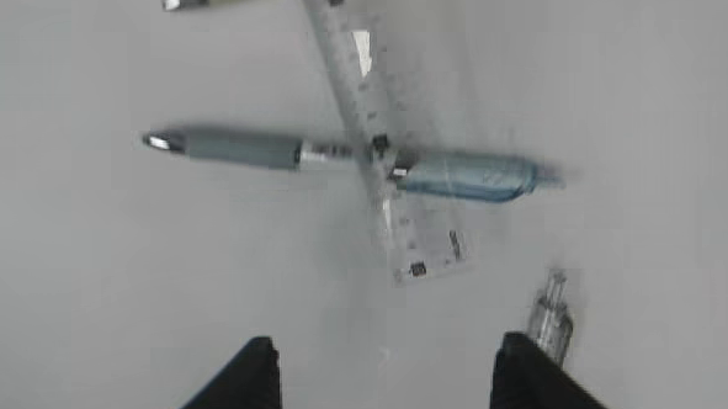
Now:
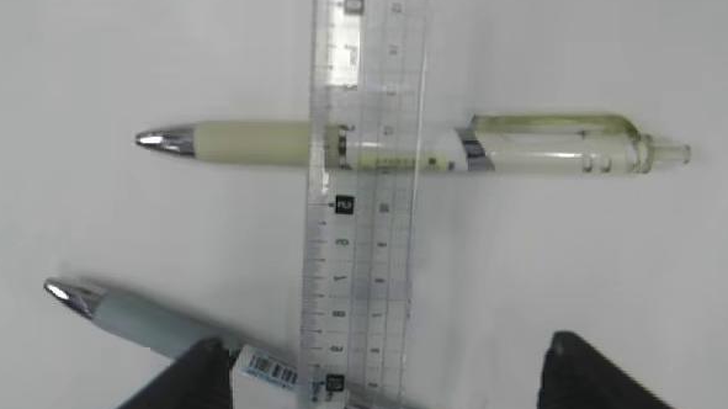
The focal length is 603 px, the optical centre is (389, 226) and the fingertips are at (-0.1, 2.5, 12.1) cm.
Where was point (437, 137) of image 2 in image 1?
out of view
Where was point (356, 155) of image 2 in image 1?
out of view
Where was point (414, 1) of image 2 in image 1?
out of view
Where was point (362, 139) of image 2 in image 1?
out of view
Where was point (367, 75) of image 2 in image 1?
out of view
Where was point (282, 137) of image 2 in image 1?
out of view
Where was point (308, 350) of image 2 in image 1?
[351, 123]
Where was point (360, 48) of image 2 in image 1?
out of view
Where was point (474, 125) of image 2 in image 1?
out of view
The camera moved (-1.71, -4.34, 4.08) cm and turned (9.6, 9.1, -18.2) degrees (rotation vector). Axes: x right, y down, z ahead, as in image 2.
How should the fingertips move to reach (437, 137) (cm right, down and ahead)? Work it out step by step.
Match in image 1: out of view, so can't triangulate
Depth by eye: about 16.4 cm
Right of the camera = (x - centre x) * depth / focal length = (437 - 389) * 16.4 / 603 = 1.3 cm
Down from the camera = (y - centre y) * depth / focal length = (137 - 226) * 16.4 / 603 = -2.4 cm
From the fingertips = (right, down, depth) - fingertips = (1.3, -2.4, 16.4) - (-0.1, 2.5, 12.1) = (1.4, -4.9, 4.3) cm
Would closing now pinch that exact spot? no
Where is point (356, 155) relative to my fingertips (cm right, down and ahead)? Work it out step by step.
Match in image 1: out of view, so can't triangulate
Depth by eye: about 16.0 cm
Right of the camera = (x - centre x) * depth / focal length = (356 - 389) * 16.0 / 603 = -0.9 cm
Down from the camera = (y - centre y) * depth / focal length = (155 - 226) * 16.0 / 603 = -1.9 cm
From the fingertips = (right, down, depth) - fingertips = (-0.9, -1.9, 16.0) - (-0.1, 2.5, 12.1) = (-0.8, -4.4, 3.9) cm
Would closing now pinch that exact spot? no
